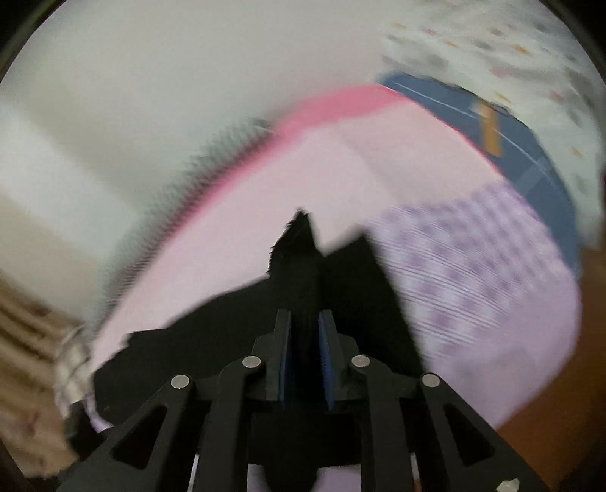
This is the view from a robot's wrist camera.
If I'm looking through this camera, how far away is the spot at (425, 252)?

Around 7 inches.

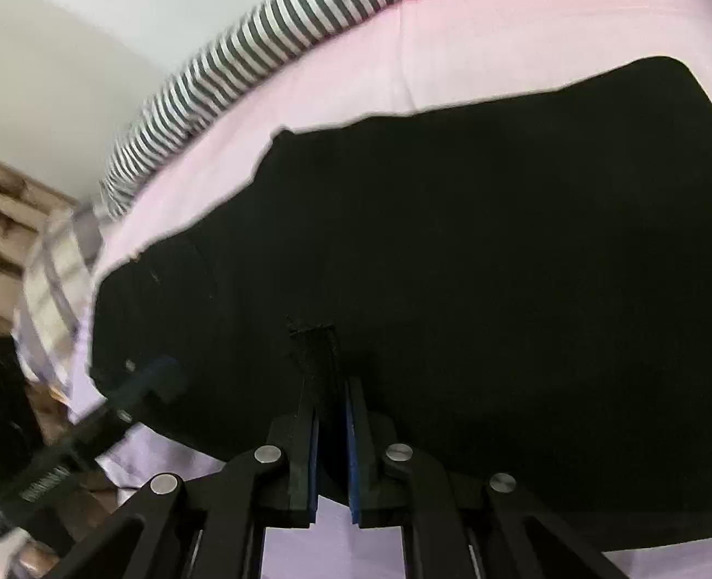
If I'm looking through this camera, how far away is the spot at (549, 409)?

Around 4 inches.

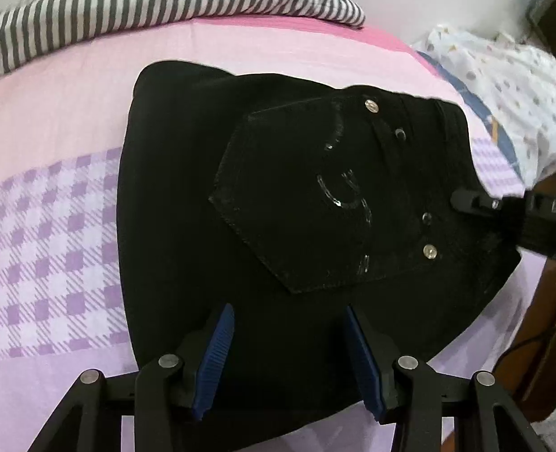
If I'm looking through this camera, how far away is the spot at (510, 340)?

Around 8 inches.

